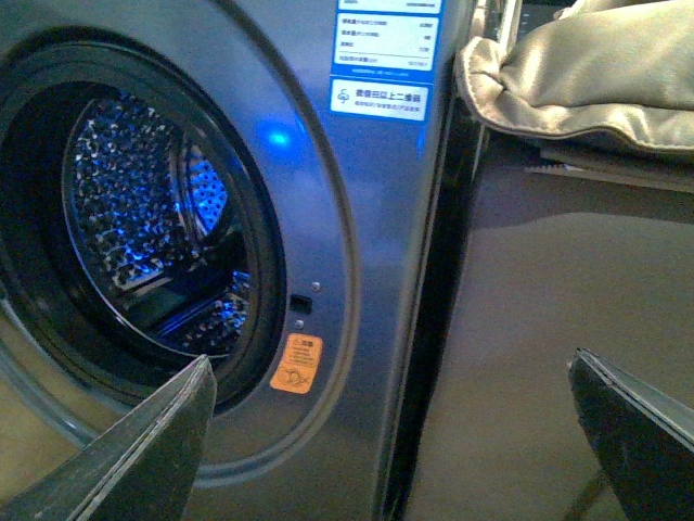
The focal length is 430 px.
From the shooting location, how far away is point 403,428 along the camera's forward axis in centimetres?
38.6

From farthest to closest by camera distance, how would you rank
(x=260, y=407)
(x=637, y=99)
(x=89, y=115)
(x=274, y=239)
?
(x=89, y=115) > (x=260, y=407) > (x=274, y=239) > (x=637, y=99)

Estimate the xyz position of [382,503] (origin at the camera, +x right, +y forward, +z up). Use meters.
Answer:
(0.033, 0.406, -0.225)

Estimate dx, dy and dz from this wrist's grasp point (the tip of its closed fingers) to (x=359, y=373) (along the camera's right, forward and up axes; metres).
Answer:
(0.002, 0.251, -0.066)

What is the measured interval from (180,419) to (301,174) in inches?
9.86

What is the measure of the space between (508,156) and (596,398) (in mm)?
233

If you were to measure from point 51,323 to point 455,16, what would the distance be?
1.829ft

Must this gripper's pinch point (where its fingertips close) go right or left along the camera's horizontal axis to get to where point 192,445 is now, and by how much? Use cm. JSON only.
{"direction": "left", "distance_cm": 3.9}

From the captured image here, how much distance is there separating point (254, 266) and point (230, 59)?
0.517 ft

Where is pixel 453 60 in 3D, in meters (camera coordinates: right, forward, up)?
(0.065, 0.261, 0.125)

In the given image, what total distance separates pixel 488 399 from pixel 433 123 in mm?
220

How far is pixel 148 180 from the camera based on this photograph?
79.6 cm

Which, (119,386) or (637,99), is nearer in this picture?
(637,99)

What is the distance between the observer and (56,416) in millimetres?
555

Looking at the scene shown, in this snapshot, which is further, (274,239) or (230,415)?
(230,415)

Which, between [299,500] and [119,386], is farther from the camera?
[119,386]

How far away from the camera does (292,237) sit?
1.095ft

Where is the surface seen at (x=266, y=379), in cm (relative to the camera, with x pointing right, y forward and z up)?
(-7.4, 39.3, -10.4)

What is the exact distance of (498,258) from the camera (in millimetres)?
307

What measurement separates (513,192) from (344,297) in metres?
0.143

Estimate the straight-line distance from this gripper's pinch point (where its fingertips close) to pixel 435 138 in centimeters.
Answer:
20.9

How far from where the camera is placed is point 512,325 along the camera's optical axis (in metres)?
0.318

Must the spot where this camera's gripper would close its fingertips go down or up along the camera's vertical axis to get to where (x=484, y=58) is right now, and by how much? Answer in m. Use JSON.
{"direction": "up", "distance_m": 0.140}

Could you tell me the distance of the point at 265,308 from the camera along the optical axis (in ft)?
1.219

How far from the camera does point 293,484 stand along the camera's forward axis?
16.57 inches

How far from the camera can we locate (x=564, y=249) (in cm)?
28.8

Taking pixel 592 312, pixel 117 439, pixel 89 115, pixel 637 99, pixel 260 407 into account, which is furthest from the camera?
pixel 89 115
